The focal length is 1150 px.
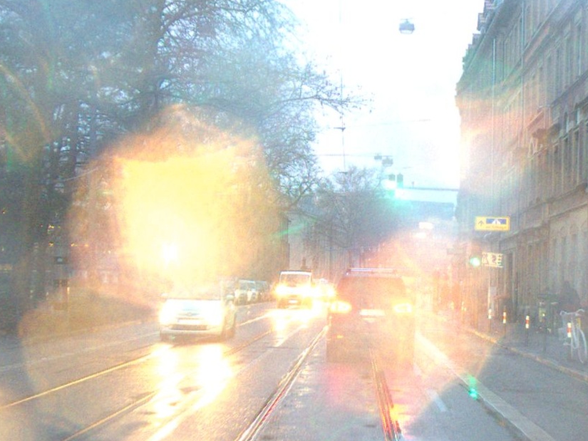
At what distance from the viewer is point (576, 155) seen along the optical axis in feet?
124

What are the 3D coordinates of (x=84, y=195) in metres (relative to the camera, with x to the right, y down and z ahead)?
(-12.35, -1.39, 69.52)

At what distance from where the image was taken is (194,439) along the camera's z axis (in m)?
11.0

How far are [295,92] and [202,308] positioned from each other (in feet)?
55.7

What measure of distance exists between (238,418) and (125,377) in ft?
17.2

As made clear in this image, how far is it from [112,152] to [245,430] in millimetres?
50218

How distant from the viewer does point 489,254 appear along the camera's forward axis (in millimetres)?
50366

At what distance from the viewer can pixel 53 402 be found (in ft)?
46.7

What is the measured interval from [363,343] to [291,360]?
1.48m

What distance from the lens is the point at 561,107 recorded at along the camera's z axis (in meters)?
44.2

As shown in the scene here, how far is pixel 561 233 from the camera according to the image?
131ft

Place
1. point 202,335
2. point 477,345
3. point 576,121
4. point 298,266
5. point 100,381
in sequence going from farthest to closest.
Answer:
point 477,345, point 576,121, point 202,335, point 298,266, point 100,381

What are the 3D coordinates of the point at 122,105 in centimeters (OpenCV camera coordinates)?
(-538, -346, 3715)

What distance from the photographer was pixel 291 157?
6372cm

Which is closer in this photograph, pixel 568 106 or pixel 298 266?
pixel 298 266

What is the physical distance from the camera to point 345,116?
1750 inches

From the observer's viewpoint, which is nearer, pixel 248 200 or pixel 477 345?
pixel 477 345

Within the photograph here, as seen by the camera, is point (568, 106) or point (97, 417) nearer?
point (97, 417)

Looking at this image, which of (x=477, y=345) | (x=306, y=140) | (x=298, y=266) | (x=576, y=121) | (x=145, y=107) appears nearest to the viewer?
(x=298, y=266)

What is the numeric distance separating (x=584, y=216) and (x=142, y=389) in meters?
22.9

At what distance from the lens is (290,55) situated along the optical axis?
36.2m

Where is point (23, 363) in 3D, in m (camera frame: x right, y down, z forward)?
(-4.70, 2.40, 20.47)

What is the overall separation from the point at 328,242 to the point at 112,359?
471 cm
